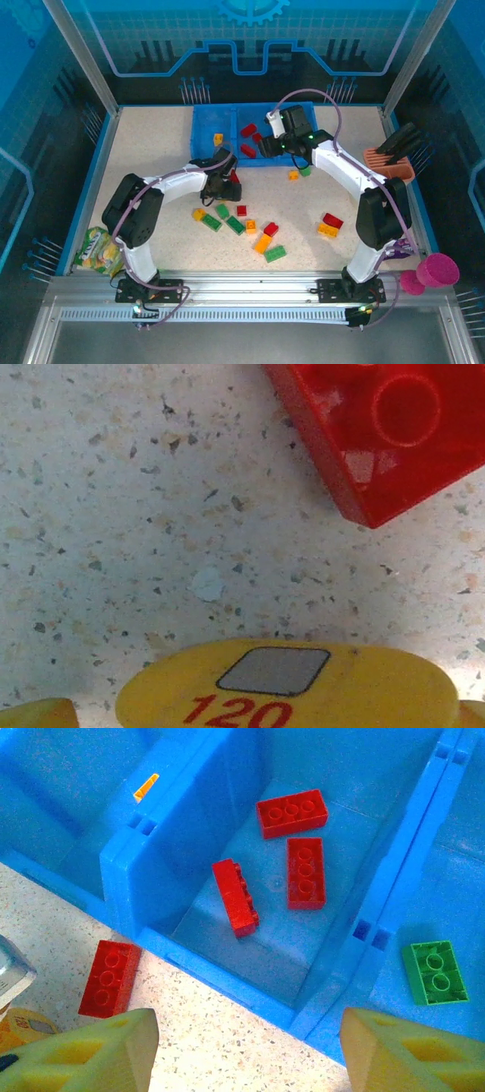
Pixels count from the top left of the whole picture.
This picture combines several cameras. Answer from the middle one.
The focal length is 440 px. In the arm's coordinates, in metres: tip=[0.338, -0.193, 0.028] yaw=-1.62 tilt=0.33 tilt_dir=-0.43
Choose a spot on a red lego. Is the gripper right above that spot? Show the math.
Red lego: at (378, 394)
Going straight down, the gripper lands at: (259, 723)
Gap right in the image ≈ 0.020 m
Gap up in the image ≈ 0.066 m
Image right, in the arm's axes = (cos(yaw), sin(yaw)) = (cos(-1.62), sin(-1.62)) = (-0.049, -0.999)
Image up, in the arm's axes = (-sin(yaw), cos(yaw)) = (0.999, -0.049)
Move = gap right · image right + gap up · image up = 0.020 · (-0.049, -0.999) + 0.066 · (0.999, -0.049) = (0.065, -0.023) m
New position = tip + move = (0.338, -0.193) + (0.065, -0.023) = (0.403, -0.216) m
Length of the move = √(0.065² + (-0.023)²) = 0.069 m
Lined up (within 0.02 m)? 0.069 ≥ 0.02, so no
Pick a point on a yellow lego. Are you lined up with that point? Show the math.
Yellow lego: at (287, 688)
Going straight down, the gripper lands at: (259, 723)
Gap right in the image ≈ 0.003 m
Gap up in the image ≈ 0.015 m
Image right, in the arm's axes = (cos(yaw), sin(yaw)) = (cos(-1.62), sin(-1.62)) = (-0.049, -0.999)
Image up, in the arm's axes = (-sin(yaw), cos(yaw)) = (0.999, -0.049)
Move = gap right · image right + gap up · image up = 0.003 · (-0.049, -0.999) + 0.015 · (0.999, -0.049) = (0.015, -0.004) m
New position = tip + move = (0.338, -0.193) + (0.015, -0.004) = (0.353, -0.197) m
Length of the move = √(0.015² + (-0.004)²) = 0.016 m
Lined up (within 0.02 m)? 0.016 < 0.02, so yes
